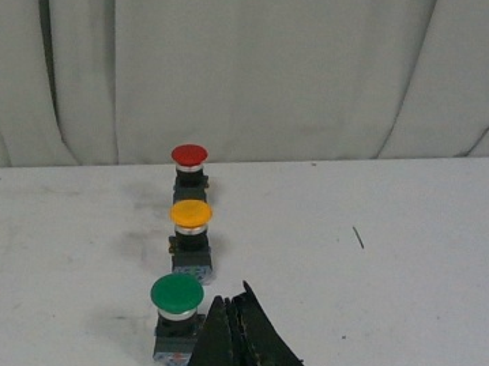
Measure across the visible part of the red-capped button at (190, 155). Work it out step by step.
True size ≈ 3.7 cm
Endpoints: (172, 155), (207, 155)
Size in the image = 207 - 172 = 35 px
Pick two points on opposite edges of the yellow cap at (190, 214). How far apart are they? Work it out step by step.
True size ≈ 3.5 cm
Endpoints: (170, 214), (211, 214)
Size in the image = 211 - 170 = 41 px
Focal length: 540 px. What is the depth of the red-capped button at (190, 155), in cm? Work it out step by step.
Distance from the camera = focal length * true size / size in the image = 540 * 3.7 / 35 = 57.1 cm
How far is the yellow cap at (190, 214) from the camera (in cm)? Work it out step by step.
Distance from the camera = focal length * true size / size in the image = 540 * 3.5 / 41 = 46.1 cm
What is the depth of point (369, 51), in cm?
60.3
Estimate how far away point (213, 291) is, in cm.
49.7
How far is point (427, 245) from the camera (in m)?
0.545
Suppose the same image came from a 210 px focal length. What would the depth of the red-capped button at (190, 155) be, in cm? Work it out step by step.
Distance from the camera = focal length * true size / size in the image = 210 * 3.7 / 35 = 22.2 cm
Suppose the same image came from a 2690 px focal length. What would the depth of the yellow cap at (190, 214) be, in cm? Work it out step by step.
Distance from the camera = focal length * true size / size in the image = 2690 * 3.5 / 41 = 229.6 cm
